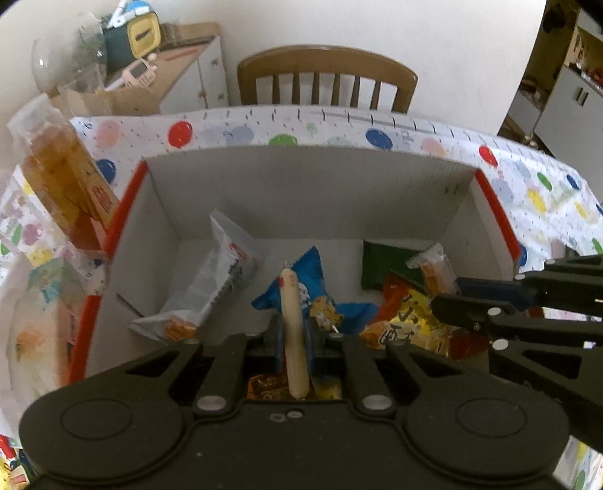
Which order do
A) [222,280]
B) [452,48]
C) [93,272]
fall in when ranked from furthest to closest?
[452,48] → [93,272] → [222,280]

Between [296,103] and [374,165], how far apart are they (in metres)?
0.591

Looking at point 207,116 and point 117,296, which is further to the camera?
point 207,116

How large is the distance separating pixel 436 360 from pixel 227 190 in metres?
0.193

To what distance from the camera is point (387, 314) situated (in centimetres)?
18.2

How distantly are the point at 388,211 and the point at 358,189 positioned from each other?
40 mm

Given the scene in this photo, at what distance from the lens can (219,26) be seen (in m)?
0.695

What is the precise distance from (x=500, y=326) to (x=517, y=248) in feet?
0.296

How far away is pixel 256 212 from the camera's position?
24.0 cm

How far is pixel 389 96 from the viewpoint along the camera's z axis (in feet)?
2.470

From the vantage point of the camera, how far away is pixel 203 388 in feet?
0.212

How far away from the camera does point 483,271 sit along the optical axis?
18.6cm

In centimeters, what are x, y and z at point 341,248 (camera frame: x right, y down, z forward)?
(4.3, -0.8, 26.6)

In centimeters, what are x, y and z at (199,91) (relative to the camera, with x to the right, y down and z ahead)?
(-25.3, -43.2, 61.1)

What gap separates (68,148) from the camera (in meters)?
0.161

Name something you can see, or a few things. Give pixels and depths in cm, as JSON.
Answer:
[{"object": "wooden slat-back chair", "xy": [326, 61], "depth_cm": 56.4}]

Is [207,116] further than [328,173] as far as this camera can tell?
Yes

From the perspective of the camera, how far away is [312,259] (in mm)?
225
